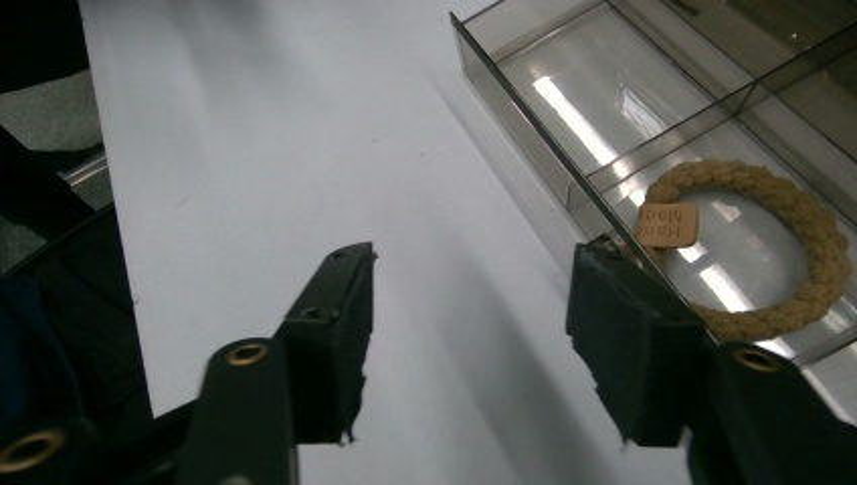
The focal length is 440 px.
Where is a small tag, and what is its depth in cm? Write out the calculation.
Location: (670, 225)
Edges: (667, 203), (667, 247)
Apparent span = 247 − 203 = 44 px
Physical span ≈ 1.4 cm
Distance = focal length × physical span / apparent span = 440 × 1.4 / 44 = 14.0 cm
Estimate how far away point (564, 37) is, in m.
0.184
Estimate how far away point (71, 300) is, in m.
0.292
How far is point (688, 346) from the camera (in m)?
0.063
